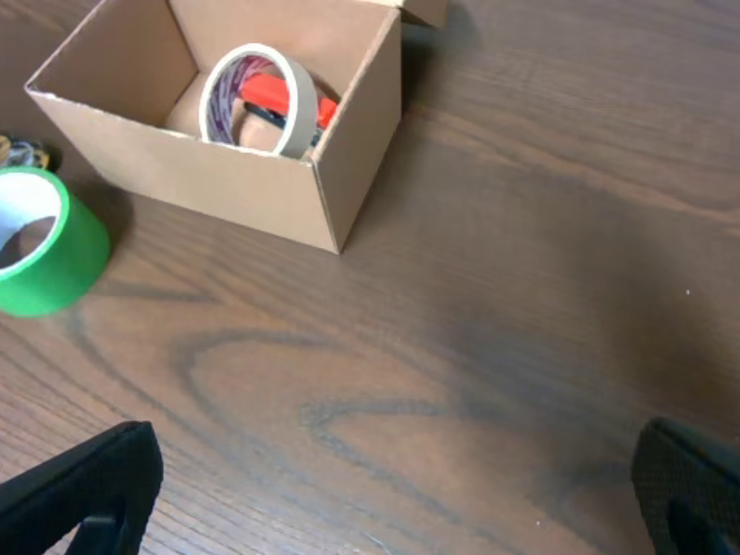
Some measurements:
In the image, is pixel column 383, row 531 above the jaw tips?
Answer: No.
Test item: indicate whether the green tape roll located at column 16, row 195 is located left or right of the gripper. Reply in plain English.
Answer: Should be left.
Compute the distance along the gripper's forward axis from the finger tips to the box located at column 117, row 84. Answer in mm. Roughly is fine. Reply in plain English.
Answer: About 306 millimetres, forward only.
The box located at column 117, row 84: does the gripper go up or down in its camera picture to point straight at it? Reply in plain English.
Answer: Go up.
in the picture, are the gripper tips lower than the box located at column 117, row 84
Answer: Yes.
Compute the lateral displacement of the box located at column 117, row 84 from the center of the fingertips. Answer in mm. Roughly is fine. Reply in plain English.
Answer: From here, 199 millimetres to the left.
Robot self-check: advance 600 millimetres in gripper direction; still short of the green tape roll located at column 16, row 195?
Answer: No.
